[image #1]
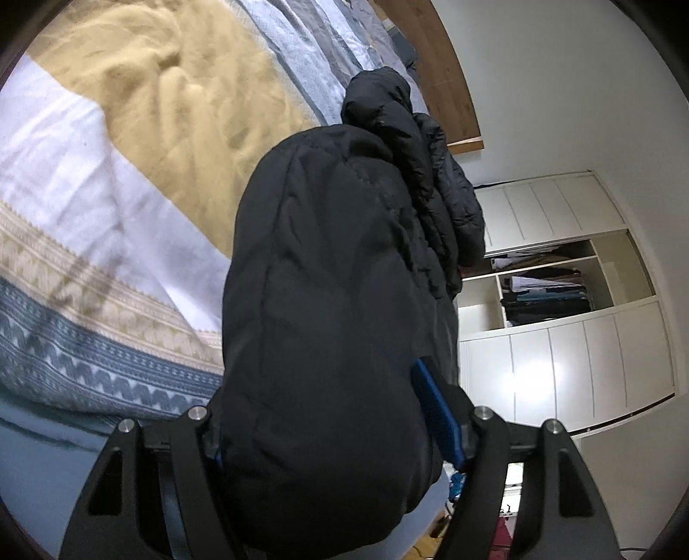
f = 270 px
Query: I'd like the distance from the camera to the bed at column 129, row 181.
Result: 7.3 cm.
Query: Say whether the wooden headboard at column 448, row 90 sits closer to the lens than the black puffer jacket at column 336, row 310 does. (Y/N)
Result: N.
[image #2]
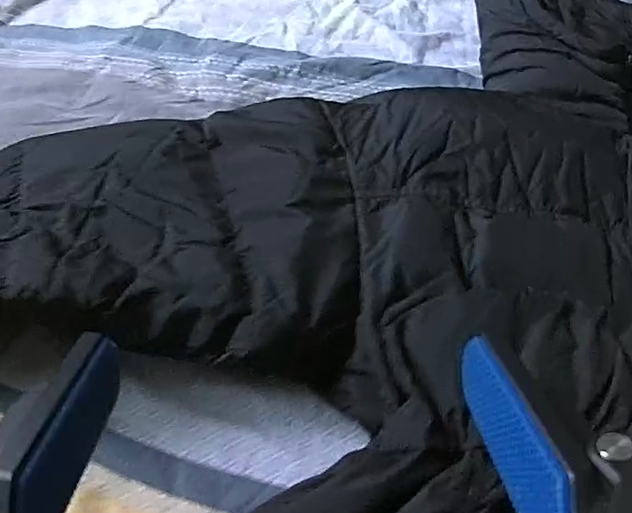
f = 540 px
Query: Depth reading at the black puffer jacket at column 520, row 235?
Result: 33.0 cm.
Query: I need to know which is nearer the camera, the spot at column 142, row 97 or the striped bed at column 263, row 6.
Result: The spot at column 142, row 97.
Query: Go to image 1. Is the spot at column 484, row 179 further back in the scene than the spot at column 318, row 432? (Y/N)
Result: Y.
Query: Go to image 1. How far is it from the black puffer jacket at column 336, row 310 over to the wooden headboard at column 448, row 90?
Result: 209.7 cm.
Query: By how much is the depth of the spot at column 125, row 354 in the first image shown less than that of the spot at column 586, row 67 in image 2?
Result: 36.7 cm.
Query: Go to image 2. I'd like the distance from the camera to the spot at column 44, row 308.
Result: 24.3 cm.
